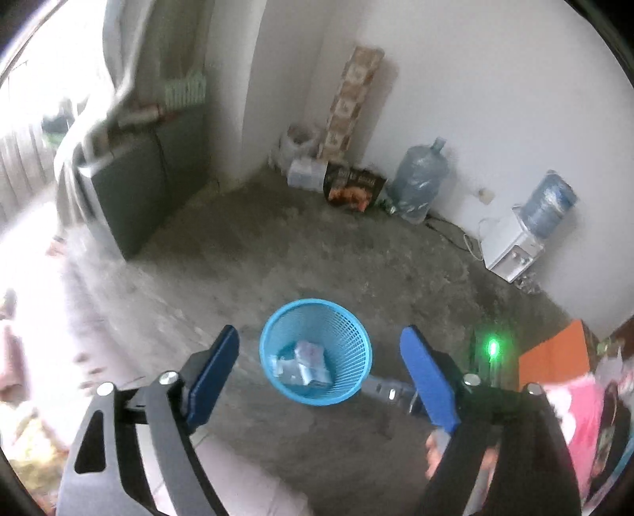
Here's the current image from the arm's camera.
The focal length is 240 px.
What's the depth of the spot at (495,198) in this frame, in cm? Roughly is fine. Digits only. 117
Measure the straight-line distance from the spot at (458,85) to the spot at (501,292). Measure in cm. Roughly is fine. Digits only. 120
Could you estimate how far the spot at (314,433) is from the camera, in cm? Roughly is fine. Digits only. 57
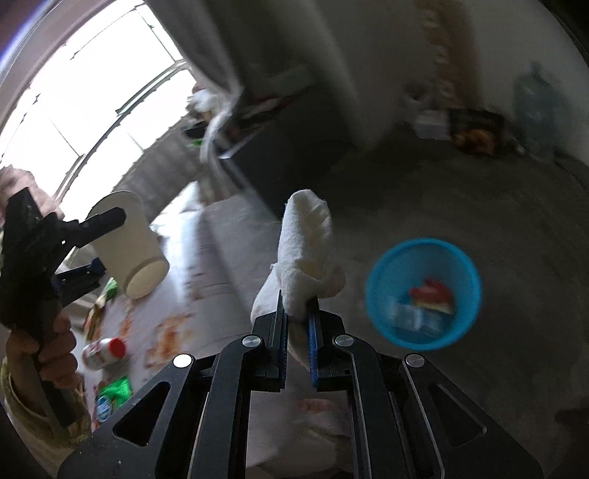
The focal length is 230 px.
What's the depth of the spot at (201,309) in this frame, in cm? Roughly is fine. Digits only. 28
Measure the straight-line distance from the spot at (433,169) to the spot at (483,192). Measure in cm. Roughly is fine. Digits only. 25
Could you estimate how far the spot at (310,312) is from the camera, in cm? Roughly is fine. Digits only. 10
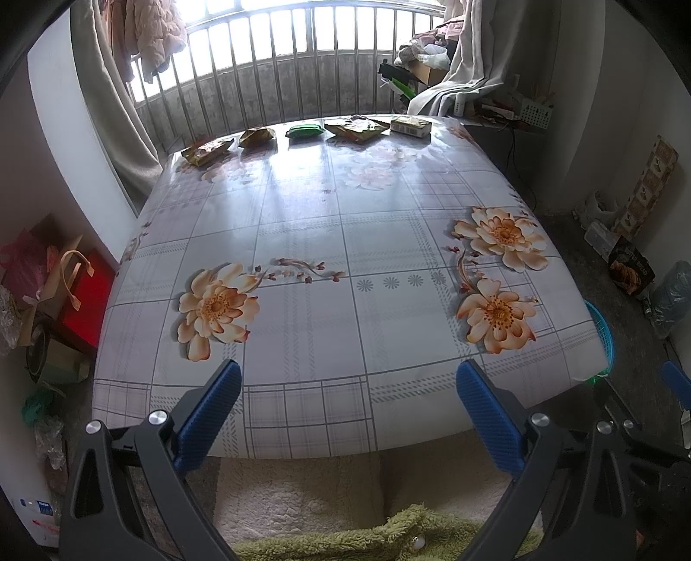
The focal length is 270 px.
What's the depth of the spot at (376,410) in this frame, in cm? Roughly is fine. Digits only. 18
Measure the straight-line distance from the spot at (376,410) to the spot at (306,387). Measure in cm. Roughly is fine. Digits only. 6
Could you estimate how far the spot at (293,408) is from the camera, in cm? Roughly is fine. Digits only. 18
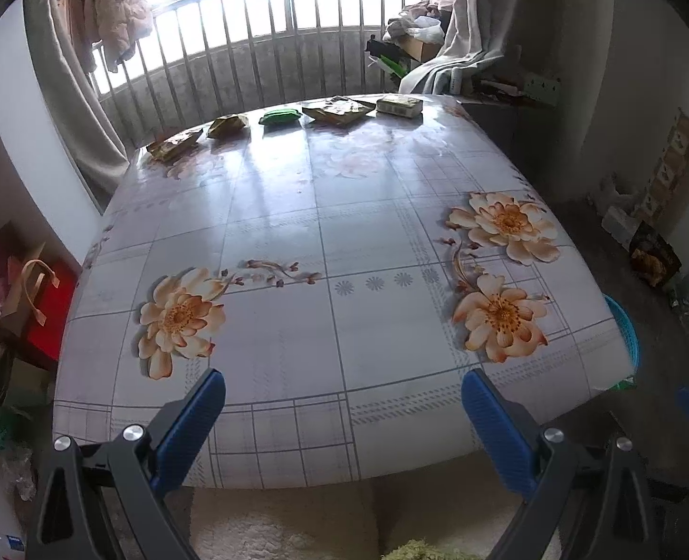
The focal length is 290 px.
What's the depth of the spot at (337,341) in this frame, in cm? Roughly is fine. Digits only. 21
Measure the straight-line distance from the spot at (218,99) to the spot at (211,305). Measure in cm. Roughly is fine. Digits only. 204
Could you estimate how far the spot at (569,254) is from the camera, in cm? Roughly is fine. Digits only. 25
